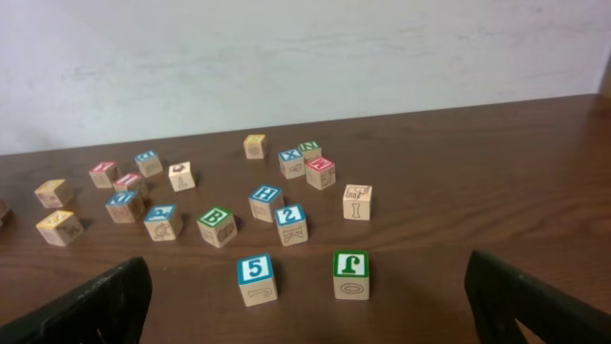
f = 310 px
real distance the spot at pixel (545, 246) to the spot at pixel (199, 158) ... 49.3 cm
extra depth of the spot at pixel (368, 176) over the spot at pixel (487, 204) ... 7.7 cm
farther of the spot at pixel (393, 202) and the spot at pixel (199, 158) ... the spot at pixel (199, 158)
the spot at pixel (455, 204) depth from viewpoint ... 36.6 cm
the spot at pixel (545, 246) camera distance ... 30.2 cm
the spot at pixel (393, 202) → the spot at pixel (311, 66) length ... 31.2 cm
